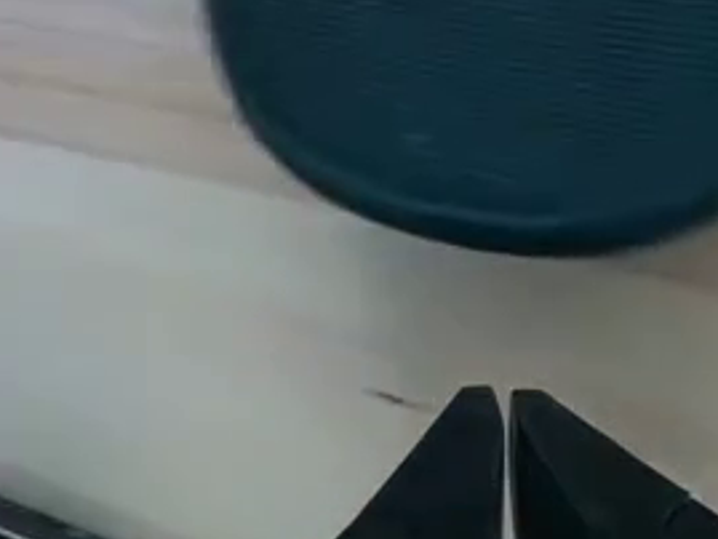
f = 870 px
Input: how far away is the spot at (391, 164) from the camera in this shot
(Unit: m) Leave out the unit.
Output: 0.117
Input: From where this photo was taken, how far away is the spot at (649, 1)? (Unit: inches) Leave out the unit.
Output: 4.0
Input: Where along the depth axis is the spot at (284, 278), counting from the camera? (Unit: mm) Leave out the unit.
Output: 138
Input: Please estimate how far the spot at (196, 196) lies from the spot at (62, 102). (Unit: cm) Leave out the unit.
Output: 2.9
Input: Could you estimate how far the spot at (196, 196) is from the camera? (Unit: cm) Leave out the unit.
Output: 14.1
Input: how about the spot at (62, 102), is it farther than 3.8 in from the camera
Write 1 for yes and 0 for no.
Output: 1
